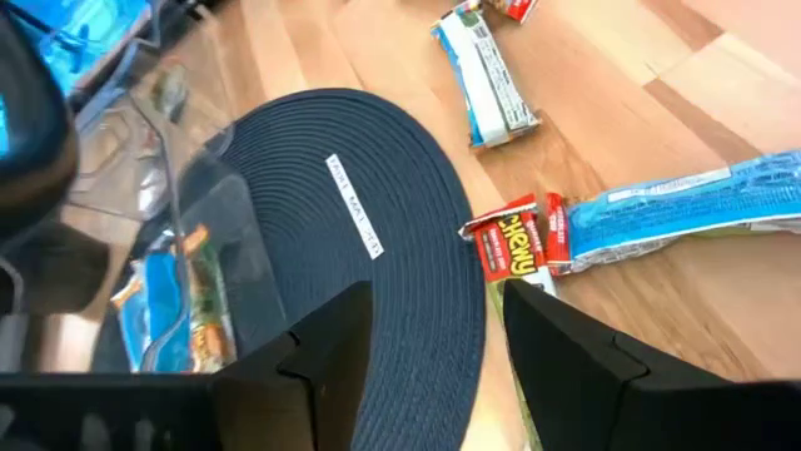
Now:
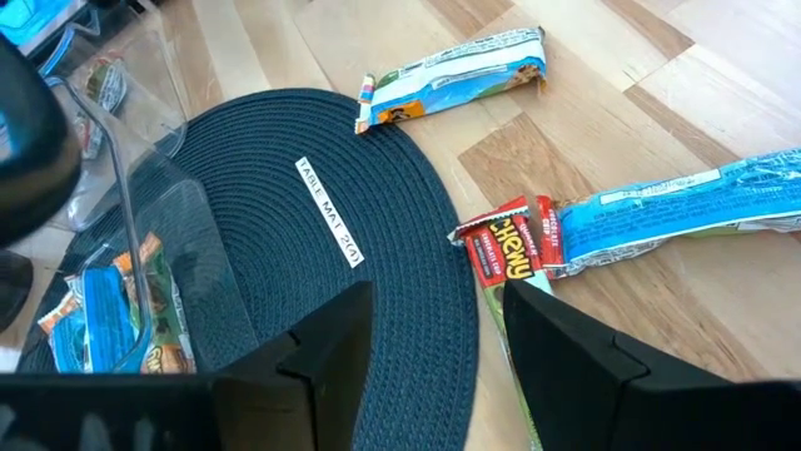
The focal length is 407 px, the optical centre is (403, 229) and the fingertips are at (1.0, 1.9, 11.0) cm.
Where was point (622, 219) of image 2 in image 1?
[627, 218]
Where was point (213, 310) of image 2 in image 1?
[251, 293]
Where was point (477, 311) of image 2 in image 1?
[484, 303]
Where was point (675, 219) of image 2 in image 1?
[679, 219]
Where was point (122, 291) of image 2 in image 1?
[175, 275]
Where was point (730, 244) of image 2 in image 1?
[742, 245]
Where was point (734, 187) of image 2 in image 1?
[743, 186]
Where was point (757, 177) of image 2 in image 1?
[770, 176]
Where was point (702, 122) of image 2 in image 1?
[725, 116]
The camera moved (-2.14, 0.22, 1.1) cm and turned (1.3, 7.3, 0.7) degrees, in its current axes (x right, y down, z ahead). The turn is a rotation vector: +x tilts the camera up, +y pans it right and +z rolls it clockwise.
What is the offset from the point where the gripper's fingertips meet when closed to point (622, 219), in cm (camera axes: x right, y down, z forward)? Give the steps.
Same point in image 1: (627, 218)
Lens distortion: small
Corrected for the turn = (627, 218) rotated by (-1.3, -7.3, -0.7) degrees = (563, 225)
Disparity in x = 563 − 622 = -59 px
Pixels from centre = 563 − 403 = 160 px
Depth = (focal length × move right − pixels from centre × move ahead) ÷ disparity = (407 × (-2.14) − 160 × 1.1) ÷ (-59) = (-870.98 − 176) ÷ (-59) = -1046.98 ÷ (-59) = 17.7 cm
Right of the camera = (x − centre x) × depth ÷ focal length = (622 − 403) × 17.7 ÷ 407 = 9.5 cm
Down from the camera = (y − centre y) × depth ÷ focal length = (219 − 229) × 17.7 ÷ 407 = -0.4 cm
From the fingertips = (right, down, depth) − fingertips = (9.5, -0.4, 17.7) − (1.0, 1.9, 11.0) = (8.5, -2.3, 6.7) cm
Would the fingertips close on that exact spot? no
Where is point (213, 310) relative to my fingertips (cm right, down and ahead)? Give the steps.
Same point in image 1: (251, 293)
Lens distortion: small
Corrected for the turn = (251, 293) rotated by (-1.3, -7.3, -0.7) degrees = (189, 309)
Disparity in x = 189 − 213 = -24 px
Pixels from centre = 189 − 403 = -214 px
Depth = (focal length × move right − pixels from centre × move ahead) ÷ disparity = (407 × (-2.14) − (-214) × 1.1) ÷ (-24) = (-870.98 − (-235.4)) ÷ (-24) = -635.58 ÷ (-24) = 26.5 cm
Right of the camera = (x − centre x) × depth ÷ focal length = (213 − 403) × 26.5 ÷ 407 = -12.4 cm
Down from the camera = (y − centre y) × depth ÷ focal length = (310 − 229) × 26.5 ÷ 407 = 5.3 cm
From the fingertips = (right, down, depth) − fingertips = (-12.4, 5.3, 26.5) − (1.0, 1.9, 11.0) = (-13.4, 3.4, 15.5) cm
Would the fingertips close on that exact spot? no
